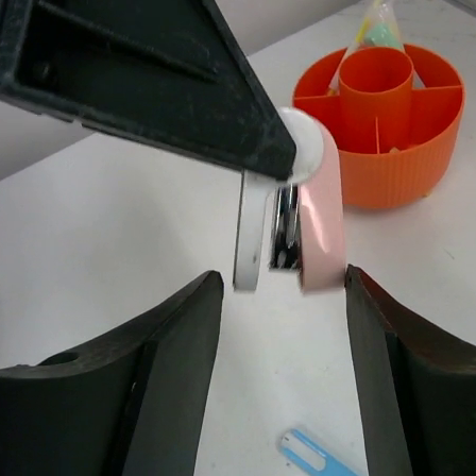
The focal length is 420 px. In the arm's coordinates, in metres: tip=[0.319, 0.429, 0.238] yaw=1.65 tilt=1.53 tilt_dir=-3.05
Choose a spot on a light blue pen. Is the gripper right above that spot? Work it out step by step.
Light blue pen: pixel (302, 452)
Going straight down, the gripper lands at: (283, 278)
Gap right in the image: about -0.021 m (measured in the arm's xy plane; from this camera angle, the point appears right of the landing spot)
Gap up in the image: about -0.024 m
Image right, in the arm's axes = (cos(yaw), sin(yaw)) = (cos(1.65), sin(1.65)) = (-0.079, 0.997)
Image up, in the arm's axes = (-sin(yaw), cos(yaw)) = (-0.997, -0.079)
Move = gap right * image right + gap up * image up = -0.021 * (-0.079, 0.997) + (-0.024) * (-0.997, -0.079) = (0.026, -0.019) m
Goal = tip + move = (0.319, 0.429) + (0.026, -0.019) = (0.345, 0.410) m
Distance to move = sqrt(0.026^2 + (-0.019)^2) = 0.032 m
Lined up (within 0.02 m)? 0.032 >= 0.02, so no
